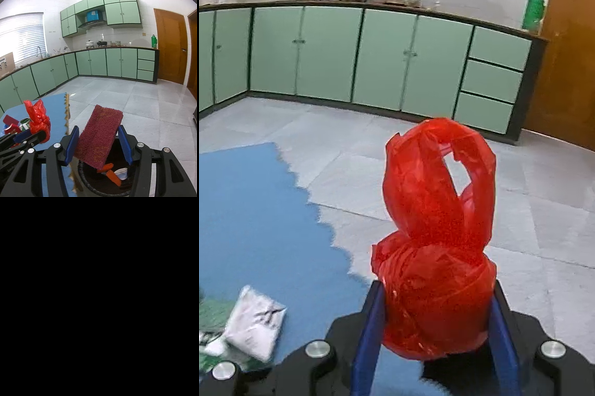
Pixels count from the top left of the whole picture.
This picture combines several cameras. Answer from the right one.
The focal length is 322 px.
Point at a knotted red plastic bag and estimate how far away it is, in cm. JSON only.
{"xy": [436, 236], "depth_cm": 11.9}
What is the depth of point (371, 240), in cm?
108.4
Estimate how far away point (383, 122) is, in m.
2.07
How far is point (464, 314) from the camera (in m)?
0.11
